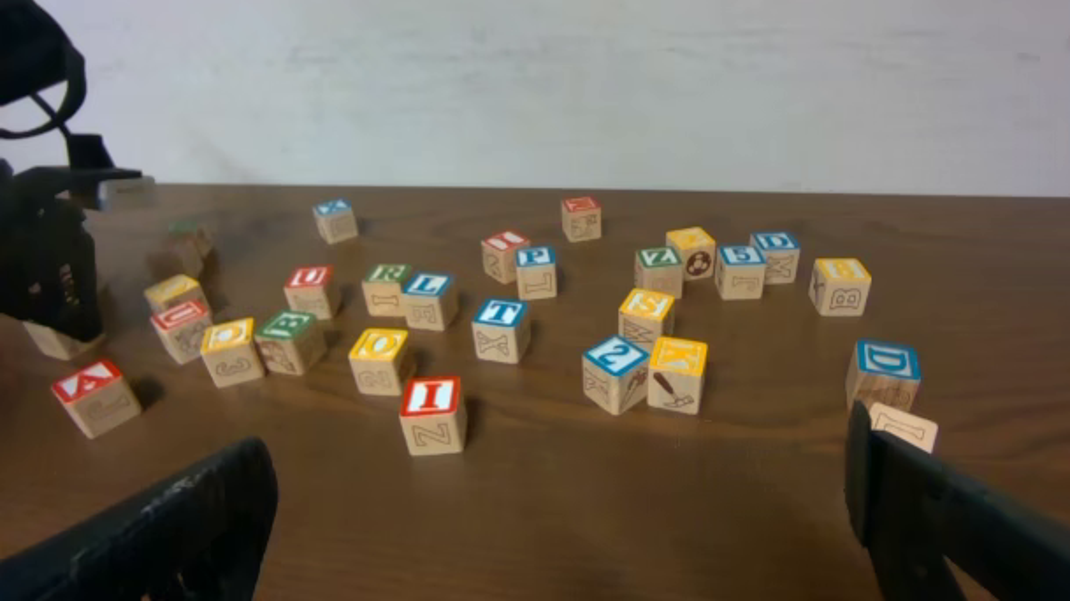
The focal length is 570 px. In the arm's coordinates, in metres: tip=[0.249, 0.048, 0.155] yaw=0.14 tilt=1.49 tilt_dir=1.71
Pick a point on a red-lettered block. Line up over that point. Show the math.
Red-lettered block: pixel (310, 287)
Spot straight below the gripper: below the image
Error right in the image ≈ -0.191 m
Error up in the image ≈ 0.293 m
Image right, in the arm's axes = (cos(yaw), sin(yaw)) = (cos(0.14), sin(0.14)) = (0.990, 0.140)
Image up, in the arm's axes = (-sin(yaw), cos(yaw)) = (-0.140, 0.990)
Move = error right × image right + error up × image up = -0.191 × (0.990, 0.140) + 0.293 × (-0.140, 0.990) = (-0.230, 0.263) m
Target = tip + move = (0.249, 0.048) + (-0.230, 0.263) = (0.019, 0.311) m
Distance to move = √((-0.230)² + 0.263²) = 0.349 m
Lined up to begin with (within 0.02 m)? 0.349 ≥ 0.02, so no
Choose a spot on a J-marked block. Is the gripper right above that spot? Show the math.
J-marked block: pixel (615, 362)
Spot straight below the gripper: below the image
Error right in the image ≈ 0.022 m
Error up in the image ≈ 0.194 m
Image right, in the arm's axes = (cos(yaw), sin(yaw)) = (cos(0.14), sin(0.14)) = (0.990, 0.140)
Image up, in the arm's axes = (-sin(yaw), cos(yaw)) = (-0.140, 0.990)
Move = error right × image right + error up × image up = 0.022 × (0.990, 0.140) + 0.194 × (-0.140, 0.990) = (-0.005, 0.195) m
Target = tip + move = (0.249, 0.048) + (-0.005, 0.195) = (0.244, 0.243) m
Distance to move = √((-0.005)² + 0.195²) = 0.195 m
Lined up (within 0.02 m)? 0.195 ≥ 0.02, so no
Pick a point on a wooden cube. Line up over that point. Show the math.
Wooden cube: pixel (434, 419)
Spot straight below the gripper: below the image
Error right in the image ≈ -0.075 m
Error up in the image ≈ 0.158 m
Image right, in the arm's axes = (cos(yaw), sin(yaw)) = (cos(0.14), sin(0.14)) = (0.990, 0.140)
Image up, in the arm's axes = (-sin(yaw), cos(yaw)) = (-0.140, 0.990)
Move = error right × image right + error up × image up = -0.075 × (0.990, 0.140) + 0.158 × (-0.140, 0.990) = (-0.096, 0.146) m
Target = tip + move = (0.249, 0.048) + (-0.096, 0.146) = (0.153, 0.194) m
Distance to move = √((-0.096)² + 0.146²) = 0.175 m
Lined up to begin with (within 0.02 m)? 0.175 ≥ 0.02, so no
